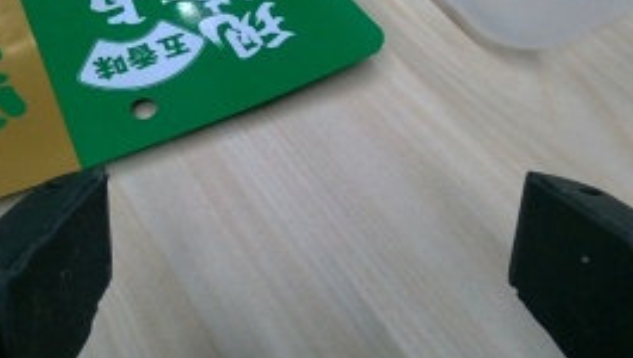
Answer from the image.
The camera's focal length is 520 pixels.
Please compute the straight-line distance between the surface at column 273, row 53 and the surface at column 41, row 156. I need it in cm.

Best guess: 7.8 cm.

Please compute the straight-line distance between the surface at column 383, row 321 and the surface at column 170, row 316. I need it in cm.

Best guess: 5.4 cm.

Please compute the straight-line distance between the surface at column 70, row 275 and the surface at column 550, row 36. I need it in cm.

Best guess: 16.3 cm.

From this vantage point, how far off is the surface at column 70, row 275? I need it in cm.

About 7.8 cm.

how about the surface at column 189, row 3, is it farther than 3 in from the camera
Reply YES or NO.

YES

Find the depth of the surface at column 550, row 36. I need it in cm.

Roughly 17.7 cm.

